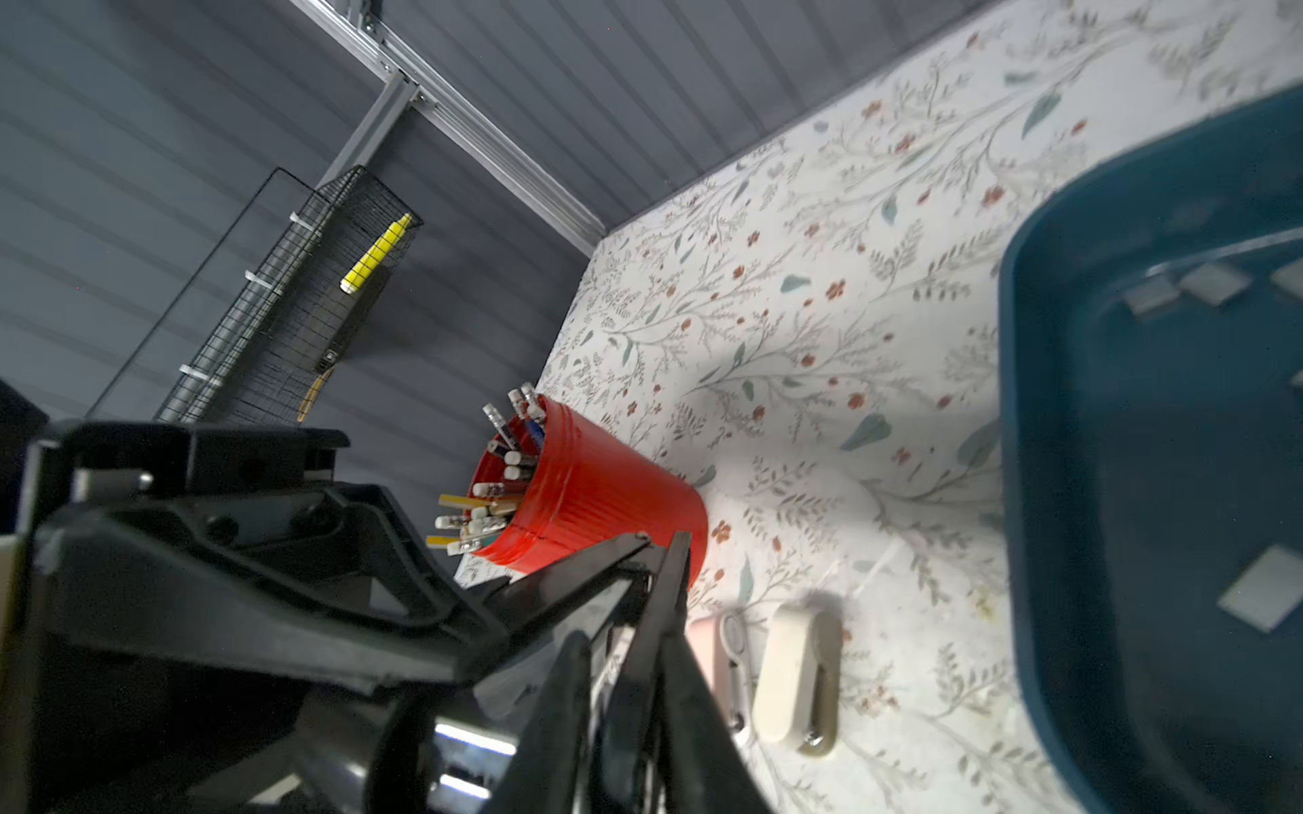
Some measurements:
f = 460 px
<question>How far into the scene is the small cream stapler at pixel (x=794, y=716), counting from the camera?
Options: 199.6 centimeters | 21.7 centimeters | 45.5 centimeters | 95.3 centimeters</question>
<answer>21.7 centimeters</answer>
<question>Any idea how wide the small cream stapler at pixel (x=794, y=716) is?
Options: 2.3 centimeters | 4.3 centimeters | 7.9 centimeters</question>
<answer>4.3 centimeters</answer>
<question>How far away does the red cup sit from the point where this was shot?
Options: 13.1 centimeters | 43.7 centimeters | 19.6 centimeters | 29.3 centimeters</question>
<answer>29.3 centimeters</answer>
